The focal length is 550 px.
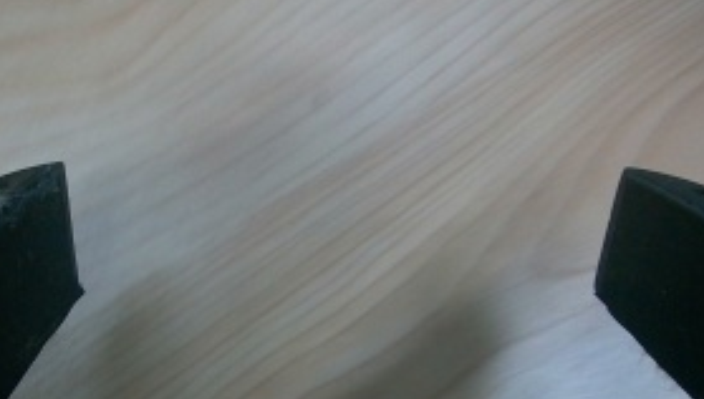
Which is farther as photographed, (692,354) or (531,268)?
(531,268)

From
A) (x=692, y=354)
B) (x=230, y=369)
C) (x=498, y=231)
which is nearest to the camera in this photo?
(x=692, y=354)

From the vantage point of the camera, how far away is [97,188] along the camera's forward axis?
11.5 centimetres

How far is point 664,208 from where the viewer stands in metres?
0.080

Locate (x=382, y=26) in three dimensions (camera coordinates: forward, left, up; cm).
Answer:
(14.3, -0.8, 4.5)

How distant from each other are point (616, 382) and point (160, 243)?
0.098 meters

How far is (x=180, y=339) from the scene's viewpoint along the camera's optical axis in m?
0.108

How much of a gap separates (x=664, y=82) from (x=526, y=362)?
8.5 centimetres

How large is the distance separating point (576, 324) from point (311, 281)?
57 millimetres

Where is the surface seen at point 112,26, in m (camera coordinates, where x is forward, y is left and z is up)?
(0.130, 0.060, 0.044)

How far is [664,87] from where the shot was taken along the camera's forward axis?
15.0 cm

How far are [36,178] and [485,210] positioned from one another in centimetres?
9.4

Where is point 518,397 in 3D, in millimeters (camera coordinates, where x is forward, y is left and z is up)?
(116, -33, -39)

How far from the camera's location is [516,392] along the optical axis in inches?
4.58

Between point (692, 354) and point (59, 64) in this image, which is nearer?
point (692, 354)

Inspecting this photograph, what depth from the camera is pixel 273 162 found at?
12.4cm

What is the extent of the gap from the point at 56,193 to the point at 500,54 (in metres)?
0.113

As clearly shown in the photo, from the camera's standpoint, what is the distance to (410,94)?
137 mm

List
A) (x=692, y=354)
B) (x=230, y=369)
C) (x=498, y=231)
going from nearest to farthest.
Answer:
(x=692, y=354) → (x=230, y=369) → (x=498, y=231)

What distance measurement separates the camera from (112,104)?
12.2 centimetres

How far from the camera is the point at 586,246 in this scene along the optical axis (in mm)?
130

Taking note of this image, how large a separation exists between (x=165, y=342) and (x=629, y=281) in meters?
0.082
